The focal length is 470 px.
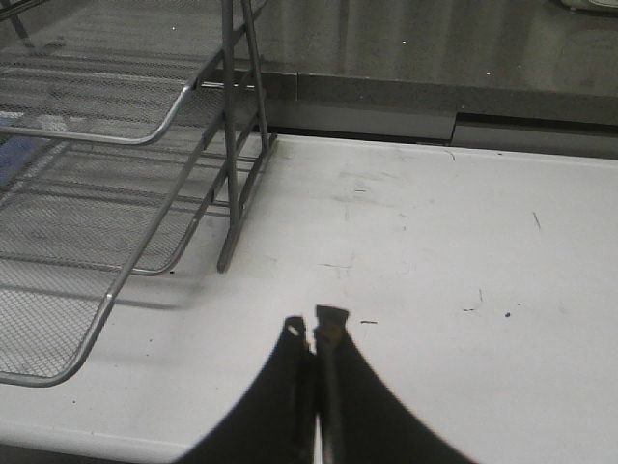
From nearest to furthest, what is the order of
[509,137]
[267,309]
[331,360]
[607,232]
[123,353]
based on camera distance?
[331,360] < [123,353] < [267,309] < [607,232] < [509,137]

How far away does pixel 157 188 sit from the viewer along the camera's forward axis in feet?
1.907

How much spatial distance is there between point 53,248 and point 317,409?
1.553ft

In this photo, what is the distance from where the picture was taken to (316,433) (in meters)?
0.110

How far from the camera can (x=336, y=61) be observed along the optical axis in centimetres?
67.9

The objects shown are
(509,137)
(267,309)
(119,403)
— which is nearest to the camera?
(119,403)

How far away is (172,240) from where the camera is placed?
1.531 ft

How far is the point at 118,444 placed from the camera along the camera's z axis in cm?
34.1

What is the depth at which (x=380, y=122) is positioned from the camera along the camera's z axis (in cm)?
68.4

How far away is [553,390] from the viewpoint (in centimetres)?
38.1

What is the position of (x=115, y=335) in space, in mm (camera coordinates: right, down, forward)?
(-165, 99, 414)

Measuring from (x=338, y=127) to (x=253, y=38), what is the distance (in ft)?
0.729

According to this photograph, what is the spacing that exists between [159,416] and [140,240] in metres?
0.136

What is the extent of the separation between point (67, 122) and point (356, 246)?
301 millimetres

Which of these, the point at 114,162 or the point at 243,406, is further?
the point at 114,162

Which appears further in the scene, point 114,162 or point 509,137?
point 509,137

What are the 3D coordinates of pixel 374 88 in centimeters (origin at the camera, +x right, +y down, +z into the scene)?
(9.2, -17.8, 64.2)

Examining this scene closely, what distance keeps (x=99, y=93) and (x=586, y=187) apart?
0.581 meters

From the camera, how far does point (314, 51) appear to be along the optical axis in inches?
27.93

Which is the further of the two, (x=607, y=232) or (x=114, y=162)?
(x=114, y=162)

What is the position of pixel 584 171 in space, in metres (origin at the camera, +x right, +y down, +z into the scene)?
(0.377, -0.067, 0.648)

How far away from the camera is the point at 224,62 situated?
0.437 metres

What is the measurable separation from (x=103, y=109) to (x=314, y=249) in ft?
0.799
